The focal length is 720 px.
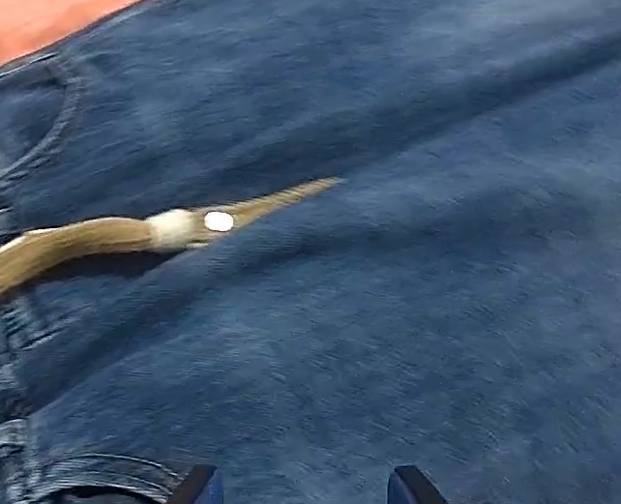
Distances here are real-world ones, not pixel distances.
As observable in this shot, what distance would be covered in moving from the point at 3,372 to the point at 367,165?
16.5 cm

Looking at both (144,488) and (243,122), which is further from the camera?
(243,122)

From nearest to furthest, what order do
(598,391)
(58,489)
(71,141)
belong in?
(58,489), (598,391), (71,141)

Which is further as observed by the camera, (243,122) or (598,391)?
(243,122)

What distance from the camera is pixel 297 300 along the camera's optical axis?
8.74 inches

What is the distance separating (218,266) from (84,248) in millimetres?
65

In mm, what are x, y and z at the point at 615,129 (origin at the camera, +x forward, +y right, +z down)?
(278, 127, -53)

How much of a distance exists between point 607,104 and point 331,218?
5.60 inches

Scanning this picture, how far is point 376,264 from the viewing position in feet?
0.758

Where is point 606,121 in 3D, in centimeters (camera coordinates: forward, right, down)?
(28.2, 12.5, -5.7)

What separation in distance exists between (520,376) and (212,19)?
0.263 m

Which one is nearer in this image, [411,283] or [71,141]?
[411,283]

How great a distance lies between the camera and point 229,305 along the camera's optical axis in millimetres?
219

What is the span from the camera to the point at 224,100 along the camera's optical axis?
12.95 inches

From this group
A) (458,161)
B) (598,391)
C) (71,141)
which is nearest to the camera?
(598,391)

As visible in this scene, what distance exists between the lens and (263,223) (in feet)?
0.801

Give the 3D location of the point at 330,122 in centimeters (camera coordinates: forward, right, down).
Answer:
(31.6, 0.9, -5.8)

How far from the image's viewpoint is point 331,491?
204 millimetres

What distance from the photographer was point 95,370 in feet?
0.722

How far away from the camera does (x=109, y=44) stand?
0.377 meters

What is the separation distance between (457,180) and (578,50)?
13.3 centimetres

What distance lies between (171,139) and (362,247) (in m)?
0.126

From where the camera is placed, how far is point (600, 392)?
22.4 centimetres
